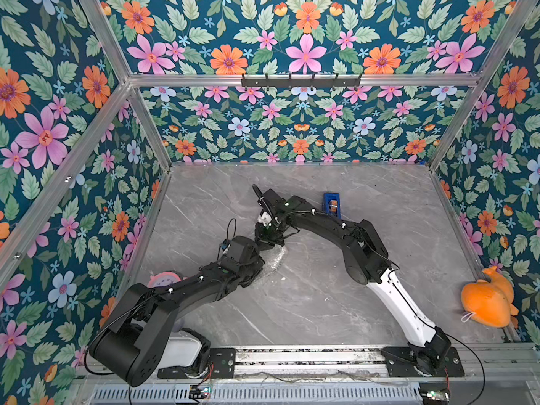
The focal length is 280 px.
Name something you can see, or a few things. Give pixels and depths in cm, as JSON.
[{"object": "white ventilation grille", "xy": [103, 392], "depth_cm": 71.3}]
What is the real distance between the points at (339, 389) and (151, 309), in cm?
53.2
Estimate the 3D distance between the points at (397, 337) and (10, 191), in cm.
100.4
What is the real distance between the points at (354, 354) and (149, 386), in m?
0.546
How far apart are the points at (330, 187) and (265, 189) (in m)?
0.266
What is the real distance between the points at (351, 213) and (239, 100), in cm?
59.8
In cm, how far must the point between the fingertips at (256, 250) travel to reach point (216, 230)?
17.4
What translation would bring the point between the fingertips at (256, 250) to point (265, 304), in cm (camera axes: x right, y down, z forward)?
3.9, 14.5, -10.1
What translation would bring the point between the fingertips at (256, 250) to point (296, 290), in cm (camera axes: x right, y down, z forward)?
13.7, 10.9, -7.7
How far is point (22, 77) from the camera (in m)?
0.600
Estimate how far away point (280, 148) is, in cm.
120.7
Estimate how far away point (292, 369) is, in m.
0.742
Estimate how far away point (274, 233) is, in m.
0.869
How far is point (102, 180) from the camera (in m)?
0.867
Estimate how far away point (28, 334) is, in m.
0.614
